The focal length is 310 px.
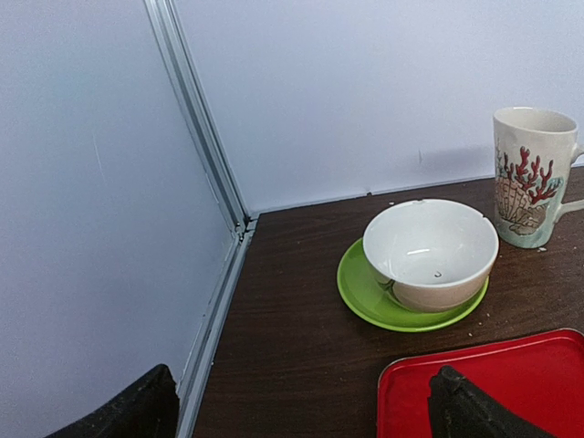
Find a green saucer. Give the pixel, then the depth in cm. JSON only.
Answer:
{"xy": [361, 292], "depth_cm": 28.9}

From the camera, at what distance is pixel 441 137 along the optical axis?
0.424 metres

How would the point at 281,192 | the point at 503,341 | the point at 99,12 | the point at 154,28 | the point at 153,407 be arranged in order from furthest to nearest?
the point at 281,192 → the point at 154,28 → the point at 99,12 → the point at 503,341 → the point at 153,407

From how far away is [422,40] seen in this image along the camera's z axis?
13.80 inches

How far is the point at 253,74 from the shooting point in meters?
0.404

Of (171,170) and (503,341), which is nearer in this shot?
(503,341)

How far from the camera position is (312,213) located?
0.454 m

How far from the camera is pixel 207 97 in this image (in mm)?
427

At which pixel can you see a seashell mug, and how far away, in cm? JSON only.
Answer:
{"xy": [534, 178], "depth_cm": 23.0}

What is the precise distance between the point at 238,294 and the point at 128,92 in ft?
0.868

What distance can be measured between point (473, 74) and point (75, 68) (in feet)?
1.621

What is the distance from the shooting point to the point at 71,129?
0.203 m

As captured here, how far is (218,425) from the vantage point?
0.212 m

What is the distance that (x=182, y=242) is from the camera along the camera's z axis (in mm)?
358

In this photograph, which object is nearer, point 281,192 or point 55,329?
point 55,329

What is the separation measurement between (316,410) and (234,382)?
0.079 m

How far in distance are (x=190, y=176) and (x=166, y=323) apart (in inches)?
8.05

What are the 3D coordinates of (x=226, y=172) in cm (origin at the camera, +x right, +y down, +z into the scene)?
(-11.8, -9.1, 48.3)

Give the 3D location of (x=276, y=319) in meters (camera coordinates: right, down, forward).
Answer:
(-0.023, 0.092, 0.300)
